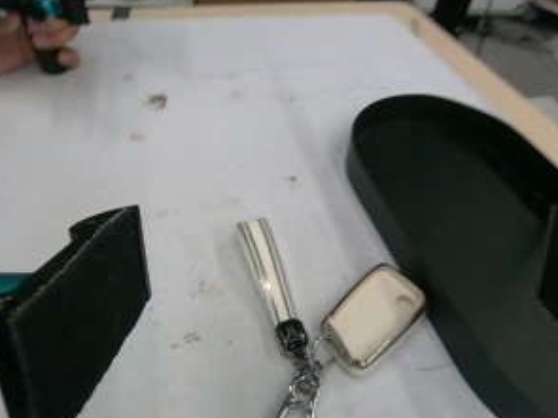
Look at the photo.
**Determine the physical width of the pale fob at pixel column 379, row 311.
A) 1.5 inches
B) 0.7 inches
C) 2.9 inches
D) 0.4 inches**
A)

